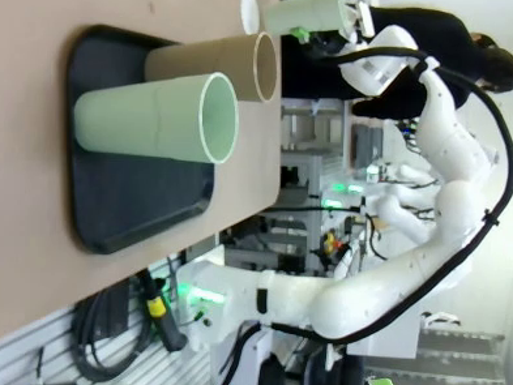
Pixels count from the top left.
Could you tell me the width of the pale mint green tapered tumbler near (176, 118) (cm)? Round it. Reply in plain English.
Probably around 7 centimetres.

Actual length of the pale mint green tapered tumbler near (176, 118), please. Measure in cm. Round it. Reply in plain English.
It measures roughly 17 centimetres.

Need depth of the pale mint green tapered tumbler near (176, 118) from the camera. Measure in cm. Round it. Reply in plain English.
42 centimetres, roughly.

